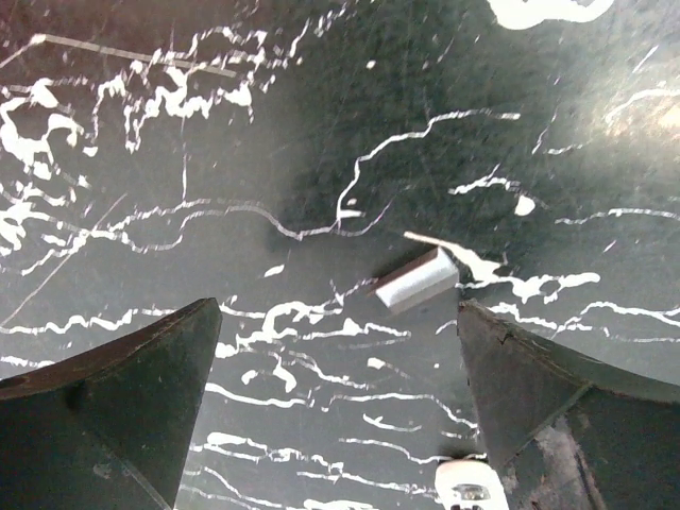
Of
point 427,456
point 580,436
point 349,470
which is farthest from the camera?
point 349,470

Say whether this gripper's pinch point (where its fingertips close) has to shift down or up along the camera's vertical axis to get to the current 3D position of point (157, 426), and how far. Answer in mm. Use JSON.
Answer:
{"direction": "down", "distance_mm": 22}

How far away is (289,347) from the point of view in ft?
0.62

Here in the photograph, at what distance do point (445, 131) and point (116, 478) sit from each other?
0.397 feet

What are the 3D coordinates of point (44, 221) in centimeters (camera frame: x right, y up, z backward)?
(-13.7, 1.7, -18.8)

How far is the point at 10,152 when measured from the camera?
17.2 centimetres

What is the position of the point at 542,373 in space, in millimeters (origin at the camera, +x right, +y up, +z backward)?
(43, -25, -88)

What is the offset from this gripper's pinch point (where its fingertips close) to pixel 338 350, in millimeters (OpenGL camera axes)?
(1, -21, -32)

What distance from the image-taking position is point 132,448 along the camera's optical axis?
0.295 ft

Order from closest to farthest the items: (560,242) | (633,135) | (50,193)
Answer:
(633,135) → (560,242) → (50,193)

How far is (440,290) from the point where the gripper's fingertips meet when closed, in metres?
0.04

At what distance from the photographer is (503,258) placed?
14.0 centimetres

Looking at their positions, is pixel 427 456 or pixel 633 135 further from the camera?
pixel 427 456

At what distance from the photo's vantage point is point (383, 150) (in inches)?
5.19

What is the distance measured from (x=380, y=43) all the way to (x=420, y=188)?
0.04m

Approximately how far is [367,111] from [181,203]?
83 millimetres

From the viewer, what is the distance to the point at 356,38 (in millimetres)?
118

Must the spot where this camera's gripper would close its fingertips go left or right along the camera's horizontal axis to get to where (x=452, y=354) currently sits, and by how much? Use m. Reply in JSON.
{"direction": "right", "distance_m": 0.047}

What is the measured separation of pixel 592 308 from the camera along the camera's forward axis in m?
0.14

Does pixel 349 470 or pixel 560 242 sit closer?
pixel 560 242

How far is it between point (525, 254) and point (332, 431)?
0.14 metres

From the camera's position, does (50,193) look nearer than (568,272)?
No

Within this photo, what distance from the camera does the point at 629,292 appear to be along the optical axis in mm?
135

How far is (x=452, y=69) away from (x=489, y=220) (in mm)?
48

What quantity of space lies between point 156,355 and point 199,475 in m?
0.22

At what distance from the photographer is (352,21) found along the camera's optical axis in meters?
0.12

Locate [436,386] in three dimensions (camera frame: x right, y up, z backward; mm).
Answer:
(41, -55, -178)
